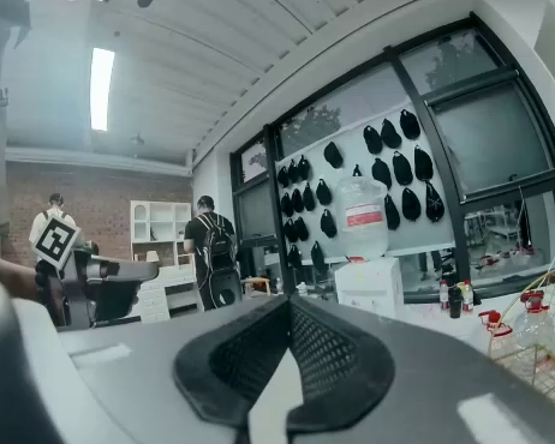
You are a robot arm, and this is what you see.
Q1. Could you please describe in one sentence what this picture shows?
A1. It is a wide-angle view over a dark gripper into a bright room with large dark-framed windows, rows of hanging black items, white furniture and two people in the background.

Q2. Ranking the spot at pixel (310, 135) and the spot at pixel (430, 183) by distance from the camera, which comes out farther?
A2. The spot at pixel (310, 135)

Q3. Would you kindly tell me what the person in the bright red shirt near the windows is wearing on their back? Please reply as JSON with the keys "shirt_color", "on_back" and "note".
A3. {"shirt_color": "black", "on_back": "backpack", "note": "The person near the windows is wearing a black shirt, not a bright red one."}

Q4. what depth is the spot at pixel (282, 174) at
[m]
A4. 2.12 m

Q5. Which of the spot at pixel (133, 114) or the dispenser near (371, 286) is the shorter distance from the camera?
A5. The dispenser near (371, 286)

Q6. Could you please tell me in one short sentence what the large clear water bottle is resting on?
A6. It is resting on top of a white water dispenser.

